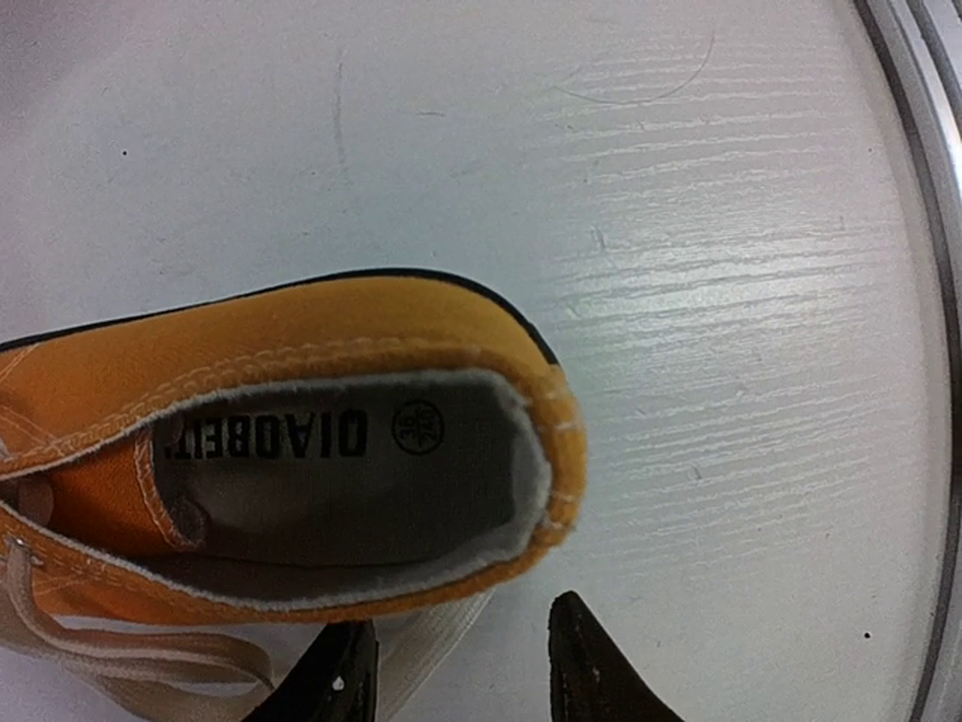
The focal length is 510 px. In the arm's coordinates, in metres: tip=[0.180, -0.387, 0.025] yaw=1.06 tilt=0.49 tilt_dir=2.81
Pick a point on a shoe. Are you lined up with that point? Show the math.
Shoe: pixel (346, 447)
Going straight down, the gripper lands at: (479, 564)
Error right in the image ≈ -0.025 m
Error up in the image ≈ 0.033 m
Image right, in the arm's axes = (cos(yaw), sin(yaw)) = (cos(1.06), sin(1.06)) = (0.489, 0.872)
Image up, in the arm's axes = (-sin(yaw), cos(yaw)) = (-0.872, 0.489)
Move = error right * image right + error up * image up = -0.025 * (0.489, 0.872) + 0.033 * (-0.872, 0.489) = (-0.041, -0.006) m
New position = tip + move = (0.180, -0.387) + (-0.041, -0.006) = (0.139, -0.393) m
Distance to move = sqrt((-0.041)^2 + (-0.006)^2) = 0.041 m
Lined up (within 0.02 m)? 0.041 >= 0.02, so no
